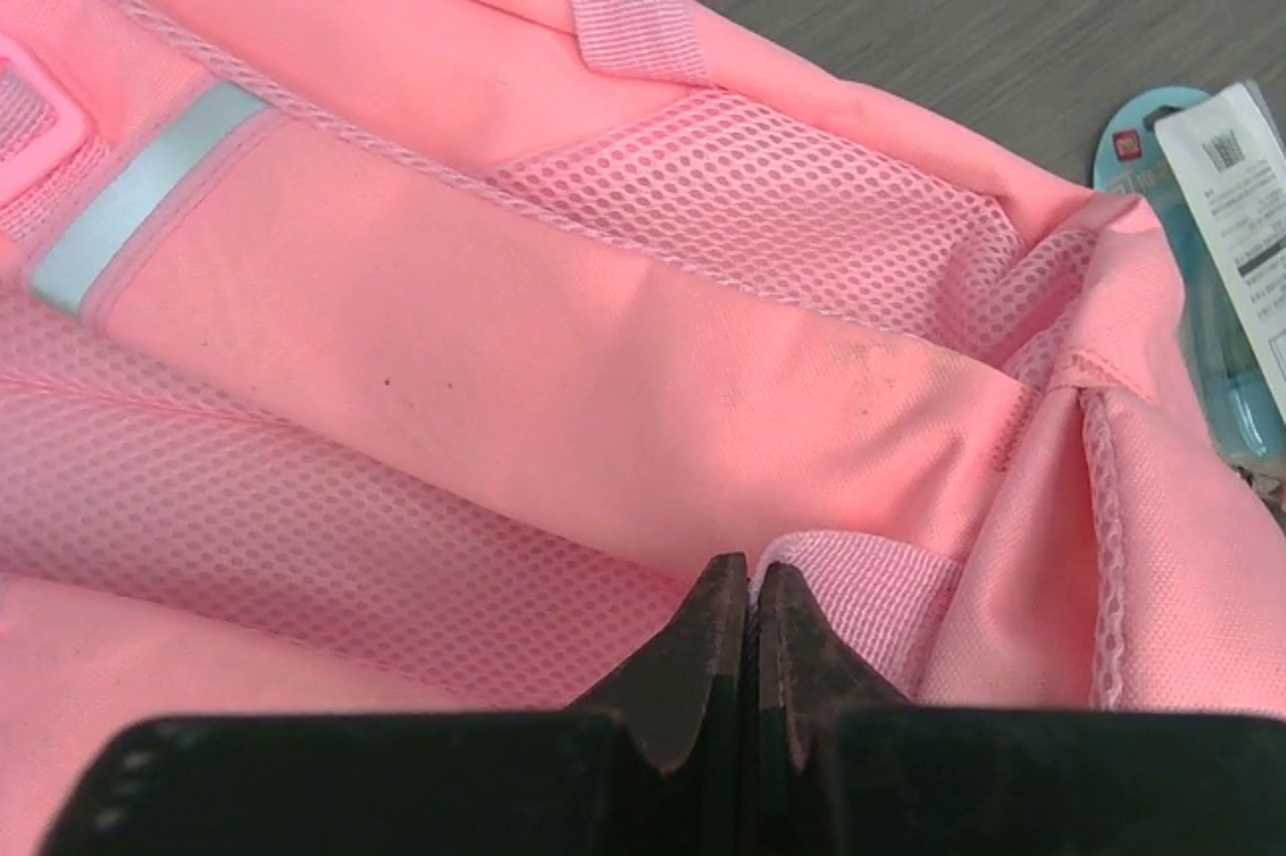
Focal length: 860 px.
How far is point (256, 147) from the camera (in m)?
0.157
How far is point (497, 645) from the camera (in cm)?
17.3
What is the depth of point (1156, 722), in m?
0.035
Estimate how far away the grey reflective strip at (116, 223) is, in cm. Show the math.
Actual span ≈ 5.1 cm
Edges: (48, 299), (238, 87)
Apparent span = √((238 − 48)² + (299 − 87)²) = 285 px
Distance from the camera = focal length × actual span / apparent span = 860 × 5.1 / 285 = 15.4 cm
